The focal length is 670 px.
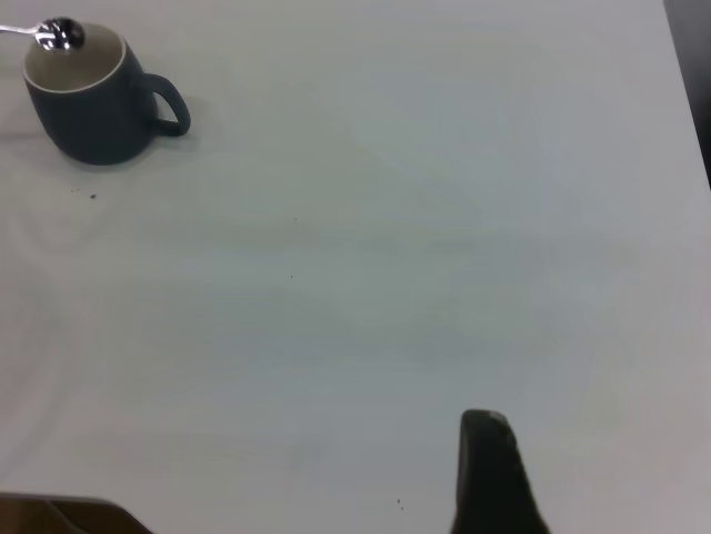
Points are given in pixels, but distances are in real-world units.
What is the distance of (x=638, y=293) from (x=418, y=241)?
0.561 ft

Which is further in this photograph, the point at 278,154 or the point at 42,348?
the point at 278,154

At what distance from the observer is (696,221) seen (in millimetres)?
548

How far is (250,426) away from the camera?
0.473 metres

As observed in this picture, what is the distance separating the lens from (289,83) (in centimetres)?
63.3

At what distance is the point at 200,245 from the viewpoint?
548 mm

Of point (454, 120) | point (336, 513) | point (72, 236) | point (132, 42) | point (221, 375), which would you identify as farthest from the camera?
point (132, 42)

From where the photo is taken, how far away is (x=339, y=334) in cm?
50.6

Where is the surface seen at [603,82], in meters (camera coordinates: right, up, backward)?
(0.233, 0.174, -0.625)

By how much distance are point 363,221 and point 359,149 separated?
0.076 m

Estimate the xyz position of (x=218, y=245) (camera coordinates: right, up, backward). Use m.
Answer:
(-0.106, 0.022, -0.548)

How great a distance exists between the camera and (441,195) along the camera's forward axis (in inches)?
22.32

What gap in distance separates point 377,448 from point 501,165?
0.267 metres

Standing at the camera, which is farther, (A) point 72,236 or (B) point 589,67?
(B) point 589,67

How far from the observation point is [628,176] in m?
0.572

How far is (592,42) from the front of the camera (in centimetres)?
65.0

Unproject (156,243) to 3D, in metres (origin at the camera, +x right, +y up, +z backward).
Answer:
(-0.157, 0.024, -0.550)

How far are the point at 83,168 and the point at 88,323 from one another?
0.152 meters

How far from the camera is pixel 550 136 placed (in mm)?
595

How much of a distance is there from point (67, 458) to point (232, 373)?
0.405 ft

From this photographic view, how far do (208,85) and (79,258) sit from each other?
206 millimetres

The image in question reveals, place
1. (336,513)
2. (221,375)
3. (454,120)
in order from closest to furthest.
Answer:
(336,513) → (221,375) → (454,120)

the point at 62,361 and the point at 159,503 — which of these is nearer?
the point at 159,503
